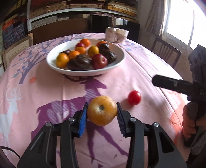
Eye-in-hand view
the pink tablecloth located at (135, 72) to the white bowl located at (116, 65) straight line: 4 in
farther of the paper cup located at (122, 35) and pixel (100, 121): The paper cup located at (122, 35)
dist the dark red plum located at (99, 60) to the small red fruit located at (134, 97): 4 in
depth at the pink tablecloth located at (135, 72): 9 in
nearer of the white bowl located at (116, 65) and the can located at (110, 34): The white bowl
